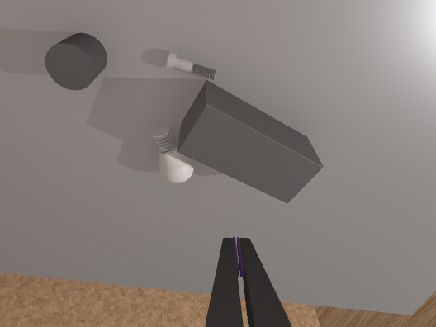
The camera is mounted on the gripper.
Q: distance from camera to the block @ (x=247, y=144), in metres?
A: 0.213 m
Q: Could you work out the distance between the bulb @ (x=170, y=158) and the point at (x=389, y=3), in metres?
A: 0.192 m
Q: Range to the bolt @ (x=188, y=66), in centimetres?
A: 21.7 cm
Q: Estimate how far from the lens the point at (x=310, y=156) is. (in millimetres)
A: 229 mm
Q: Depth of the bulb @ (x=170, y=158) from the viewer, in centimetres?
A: 24.4 cm
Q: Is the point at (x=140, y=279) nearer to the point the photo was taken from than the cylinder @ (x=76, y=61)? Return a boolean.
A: false
